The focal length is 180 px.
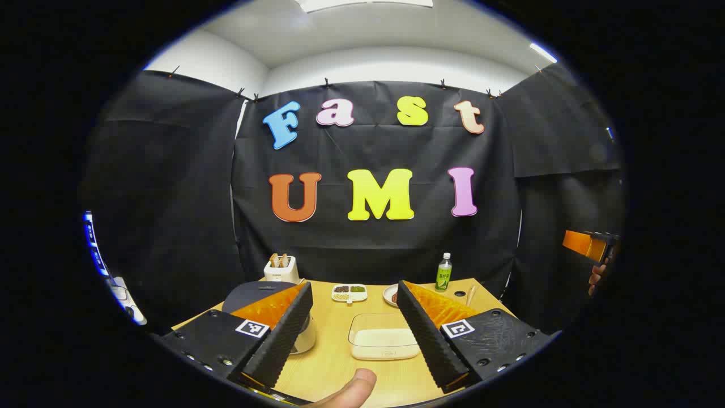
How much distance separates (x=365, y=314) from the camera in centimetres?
56.6

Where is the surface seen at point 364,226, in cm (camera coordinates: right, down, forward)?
(2.1, 12.8, 94.5)

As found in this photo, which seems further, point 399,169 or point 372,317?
point 399,169

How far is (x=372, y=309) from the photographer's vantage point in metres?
0.599

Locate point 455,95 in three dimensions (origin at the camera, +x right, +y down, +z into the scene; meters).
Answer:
(0.681, -0.900, 0.935)

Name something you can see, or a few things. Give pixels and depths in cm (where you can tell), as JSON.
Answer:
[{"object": "table", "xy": [334, 368]}, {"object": "toaster", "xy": [281, 272], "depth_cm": 64.6}, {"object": "divided dish", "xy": [349, 293], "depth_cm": 72.0}, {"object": "rice cooker", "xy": [305, 339]}, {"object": "green bottle", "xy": [444, 271], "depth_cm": 68.1}]

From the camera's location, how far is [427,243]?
0.932 m

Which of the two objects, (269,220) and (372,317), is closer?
(372,317)

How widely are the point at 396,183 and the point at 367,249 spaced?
0.428 meters

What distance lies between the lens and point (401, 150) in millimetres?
956

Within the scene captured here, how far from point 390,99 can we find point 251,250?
4.502ft

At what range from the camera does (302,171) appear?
3.122 ft

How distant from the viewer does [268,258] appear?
92.0 centimetres

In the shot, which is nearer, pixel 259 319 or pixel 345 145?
pixel 259 319

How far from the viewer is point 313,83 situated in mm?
980

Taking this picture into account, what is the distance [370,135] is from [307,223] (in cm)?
66.2

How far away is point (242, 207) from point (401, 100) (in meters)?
1.234

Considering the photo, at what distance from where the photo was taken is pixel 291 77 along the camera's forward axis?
100.9cm
